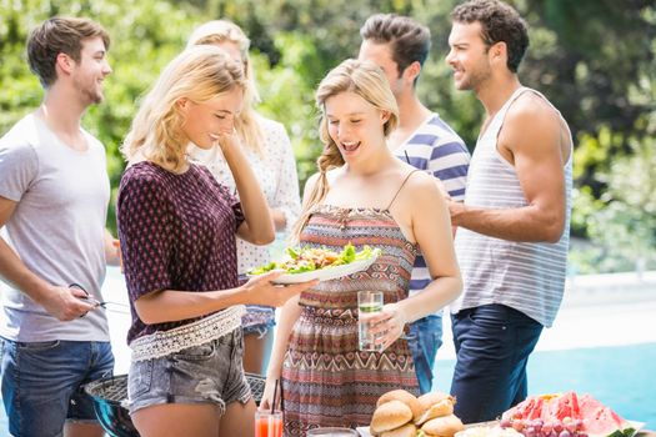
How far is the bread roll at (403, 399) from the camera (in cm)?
486.9
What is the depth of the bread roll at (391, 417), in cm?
475.7
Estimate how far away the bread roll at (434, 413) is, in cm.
477.8
